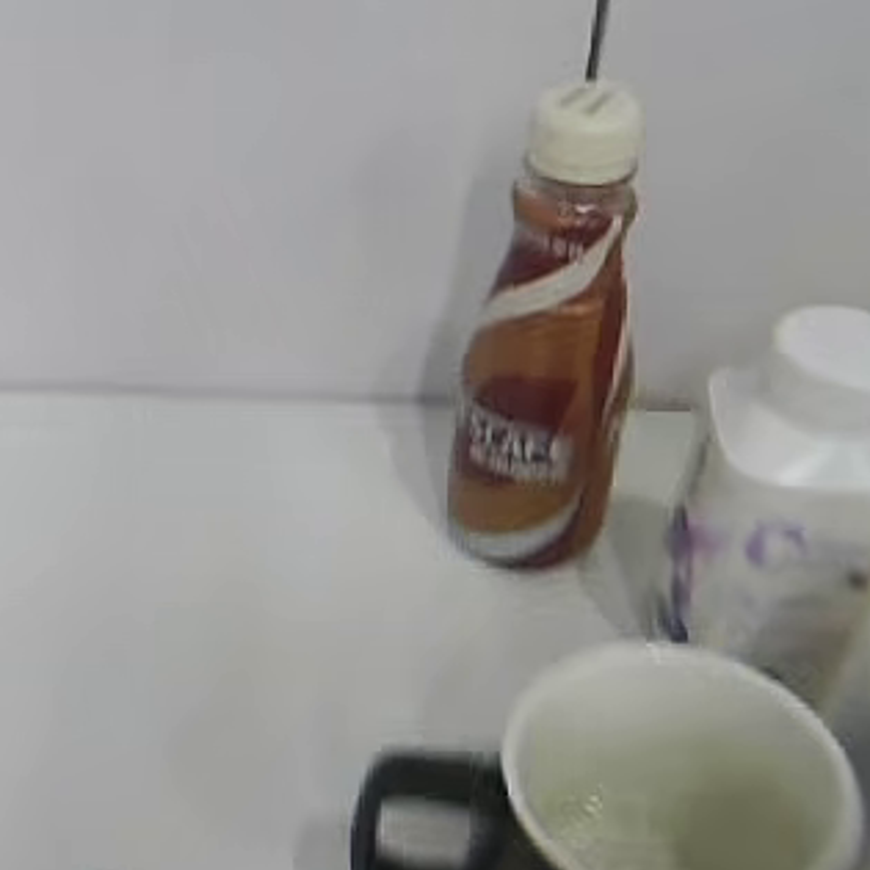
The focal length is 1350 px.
Prompt: What's the grasp width for the bottle at pixel <548, 357>? A rough figure will do.
Response: 0.05 meters

Prompt: how long the bottle at pixel <548, 357> in real life
A rough figure will do.
Response: 0.16 meters

Prompt: Which is further off, the cup at pixel <658, 760> or the bottle at pixel <548, 357>?
Response: the bottle

